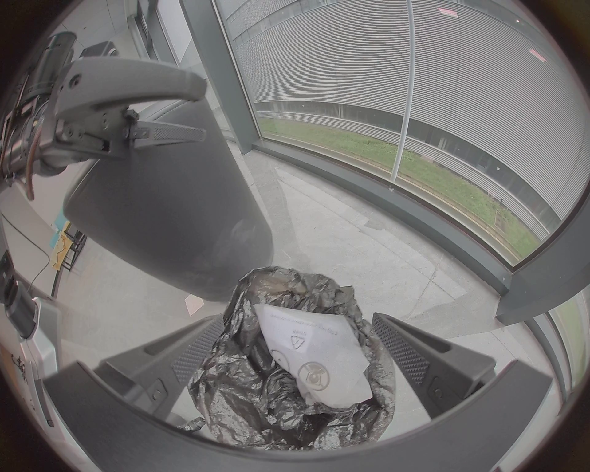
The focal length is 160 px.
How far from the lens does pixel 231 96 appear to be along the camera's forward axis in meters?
0.692

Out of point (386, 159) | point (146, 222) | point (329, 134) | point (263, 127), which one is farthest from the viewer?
point (263, 127)

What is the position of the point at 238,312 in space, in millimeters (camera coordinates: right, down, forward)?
(-66, 88, 173)

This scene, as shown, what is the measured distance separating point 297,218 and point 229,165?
336mm

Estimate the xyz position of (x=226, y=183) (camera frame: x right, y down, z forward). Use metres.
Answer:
(-0.117, -0.092, 0.254)

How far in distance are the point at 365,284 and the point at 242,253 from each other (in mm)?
319

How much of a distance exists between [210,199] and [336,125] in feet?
1.818

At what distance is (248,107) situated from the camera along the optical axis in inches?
31.26

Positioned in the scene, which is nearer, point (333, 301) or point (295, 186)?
point (333, 301)

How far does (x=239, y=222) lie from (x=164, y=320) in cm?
51.5

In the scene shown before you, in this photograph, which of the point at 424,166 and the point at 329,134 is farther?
the point at 329,134

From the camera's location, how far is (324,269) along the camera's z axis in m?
0.447

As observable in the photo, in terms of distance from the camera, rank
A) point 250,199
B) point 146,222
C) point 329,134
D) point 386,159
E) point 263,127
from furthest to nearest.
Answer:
point 263,127
point 329,134
point 386,159
point 250,199
point 146,222

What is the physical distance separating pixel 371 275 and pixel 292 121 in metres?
0.753

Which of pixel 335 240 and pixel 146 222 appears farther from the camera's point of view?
pixel 335 240

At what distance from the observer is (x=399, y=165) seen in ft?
1.455

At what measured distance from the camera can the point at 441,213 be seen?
0.404m

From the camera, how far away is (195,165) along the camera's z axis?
0.188m

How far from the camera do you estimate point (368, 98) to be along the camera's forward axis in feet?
1.184

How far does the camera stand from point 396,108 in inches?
12.79

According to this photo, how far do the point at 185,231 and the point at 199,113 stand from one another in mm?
176

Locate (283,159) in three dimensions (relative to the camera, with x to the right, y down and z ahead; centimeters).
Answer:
(-6.3, -42.4, 81.8)

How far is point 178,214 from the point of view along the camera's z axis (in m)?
0.186
